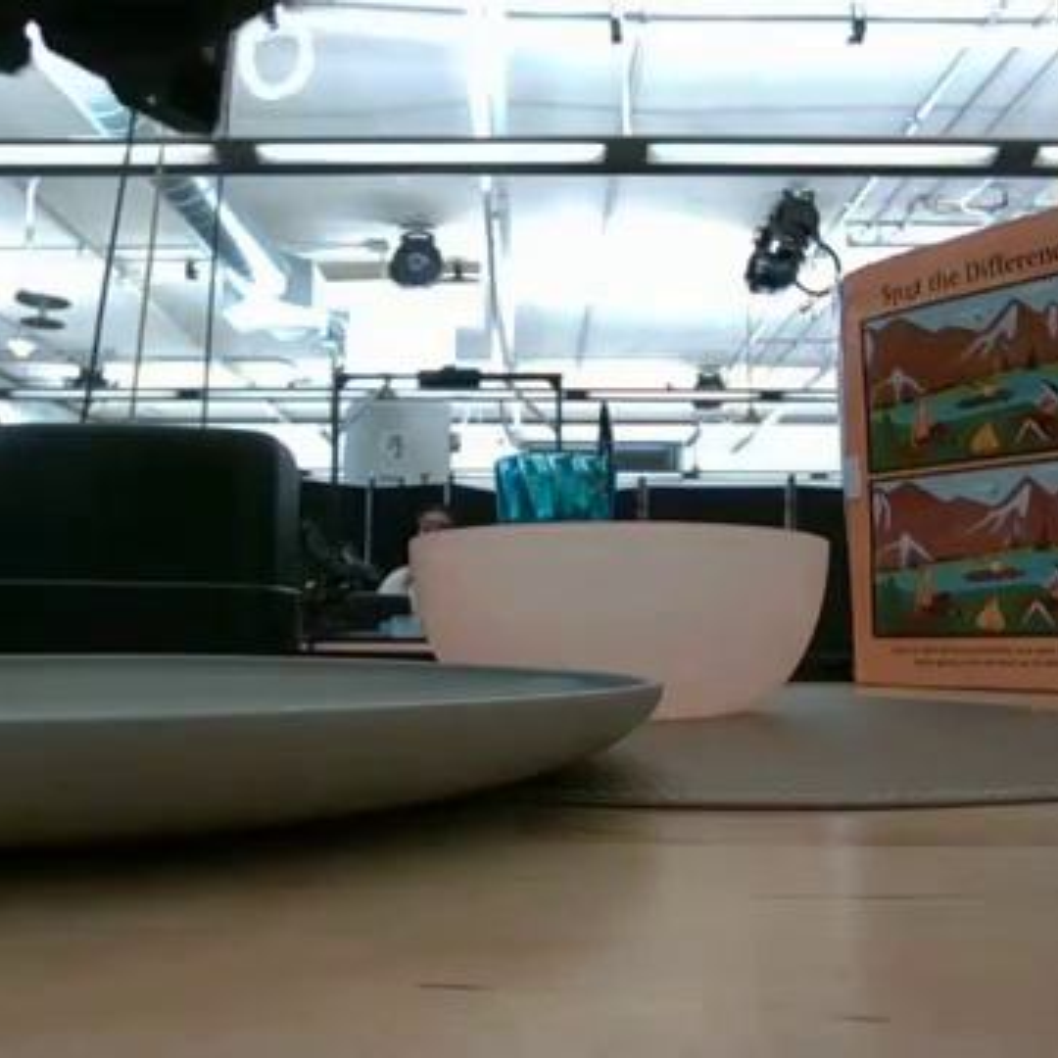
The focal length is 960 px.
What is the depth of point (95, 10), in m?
0.25
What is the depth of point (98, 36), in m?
0.25
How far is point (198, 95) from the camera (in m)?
0.32
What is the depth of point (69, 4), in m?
0.26
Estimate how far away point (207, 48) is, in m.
0.31
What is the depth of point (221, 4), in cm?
23.4
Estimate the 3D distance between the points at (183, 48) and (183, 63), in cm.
7.5
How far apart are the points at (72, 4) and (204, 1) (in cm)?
4.6
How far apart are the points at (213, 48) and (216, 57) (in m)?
0.003
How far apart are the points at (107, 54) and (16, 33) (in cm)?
3.3
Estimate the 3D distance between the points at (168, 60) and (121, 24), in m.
0.01
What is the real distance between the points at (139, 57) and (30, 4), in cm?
3.0
